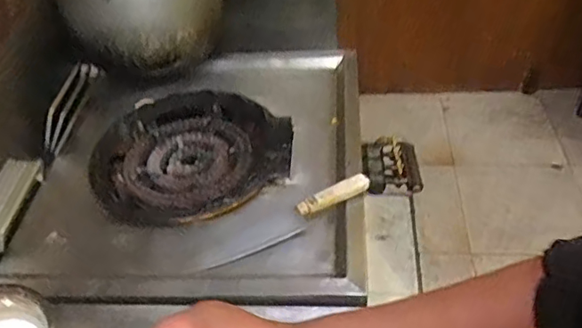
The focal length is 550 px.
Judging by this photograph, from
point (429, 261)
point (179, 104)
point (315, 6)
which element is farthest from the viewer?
point (429, 261)

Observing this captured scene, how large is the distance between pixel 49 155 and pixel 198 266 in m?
0.403

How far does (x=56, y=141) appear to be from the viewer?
39.45 inches

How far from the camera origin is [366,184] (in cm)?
84.9

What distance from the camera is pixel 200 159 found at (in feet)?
3.313

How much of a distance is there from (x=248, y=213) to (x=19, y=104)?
494 millimetres

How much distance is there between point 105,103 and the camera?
114.2cm

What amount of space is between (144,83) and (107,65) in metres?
0.082

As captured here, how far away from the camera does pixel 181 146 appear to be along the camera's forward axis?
103.1 cm

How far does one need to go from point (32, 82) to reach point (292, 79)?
0.523 metres

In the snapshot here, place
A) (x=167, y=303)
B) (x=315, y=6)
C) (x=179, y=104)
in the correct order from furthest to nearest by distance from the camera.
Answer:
1. (x=315, y=6)
2. (x=179, y=104)
3. (x=167, y=303)

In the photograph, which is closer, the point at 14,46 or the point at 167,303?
the point at 167,303

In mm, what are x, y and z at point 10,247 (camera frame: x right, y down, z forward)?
(-443, 131, 868)

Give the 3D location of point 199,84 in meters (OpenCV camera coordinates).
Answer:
(-0.194, -0.169, 1.167)

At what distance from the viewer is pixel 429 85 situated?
2396 mm

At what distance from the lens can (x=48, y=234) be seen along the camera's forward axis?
0.886 m

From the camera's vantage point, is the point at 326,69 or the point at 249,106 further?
the point at 326,69

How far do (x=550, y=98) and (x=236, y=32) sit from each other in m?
1.460

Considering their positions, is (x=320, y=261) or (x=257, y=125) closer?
(x=320, y=261)

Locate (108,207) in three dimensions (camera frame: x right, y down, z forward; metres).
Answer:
(-0.305, 0.072, 0.916)

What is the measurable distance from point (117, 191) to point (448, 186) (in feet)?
4.051

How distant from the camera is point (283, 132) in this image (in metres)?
1.020

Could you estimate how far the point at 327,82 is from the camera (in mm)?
1211
